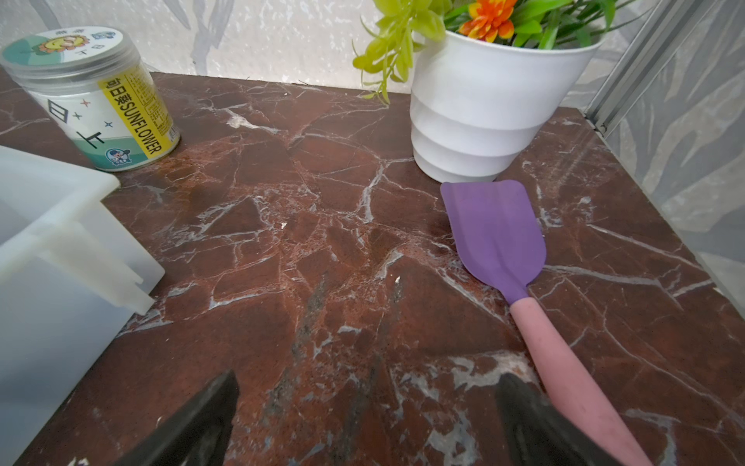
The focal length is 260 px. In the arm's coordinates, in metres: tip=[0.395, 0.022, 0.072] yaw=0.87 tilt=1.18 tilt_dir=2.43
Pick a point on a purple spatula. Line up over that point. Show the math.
Purple spatula: pixel (495, 229)
Where the gripper would land: (361, 414)
Gap right in the image: about 0.103 m
Gap up in the image: about 0.114 m
Image right, in the arm's axes = (cos(yaw), sin(yaw)) = (cos(0.87), sin(0.87)) = (0.645, 0.764)
Image up, in the arm's axes = (-sin(yaw), cos(yaw)) = (-0.764, 0.645)
Move = gap right * image right + gap up * image up = 0.103 * (0.645, 0.764) + 0.114 * (-0.764, 0.645) = (-0.021, 0.152) m
Goal = tip + move = (0.395, 0.022) + (-0.021, 0.152) = (0.374, 0.174) m
Distance to move = sqrt((-0.021)^2 + 0.152^2) = 0.153 m
Lined up before moving (within 0.02 m)? 0.153 >= 0.02, so no
